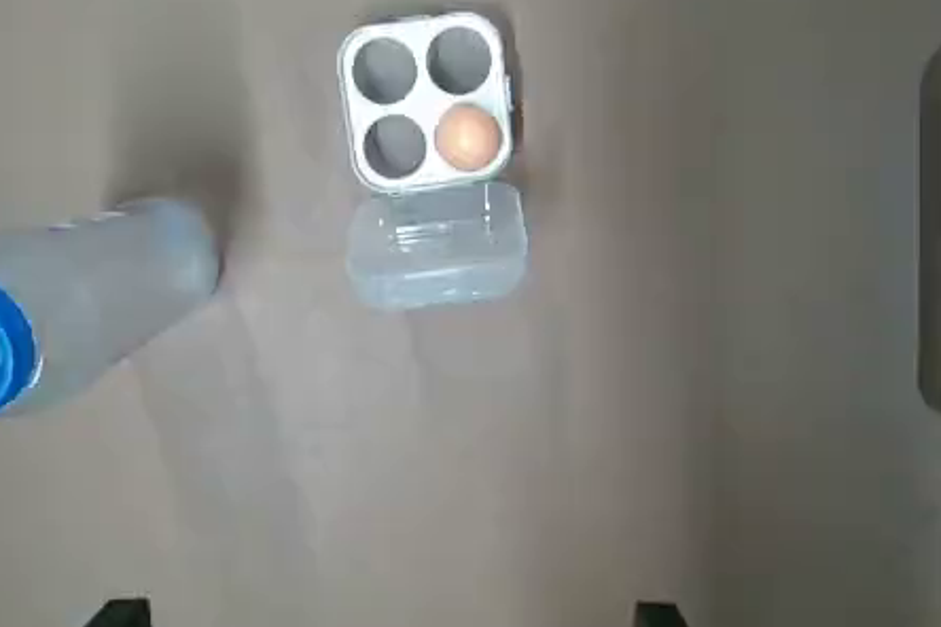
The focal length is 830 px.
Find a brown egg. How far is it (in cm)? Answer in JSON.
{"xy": [469, 134], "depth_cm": 49.3}
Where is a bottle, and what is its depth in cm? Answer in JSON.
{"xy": [18, 316], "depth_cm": 34.5}
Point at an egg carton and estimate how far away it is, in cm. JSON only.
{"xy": [407, 70], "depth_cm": 51.8}
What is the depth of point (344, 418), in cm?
60.1
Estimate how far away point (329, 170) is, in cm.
55.6
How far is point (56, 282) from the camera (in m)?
0.374
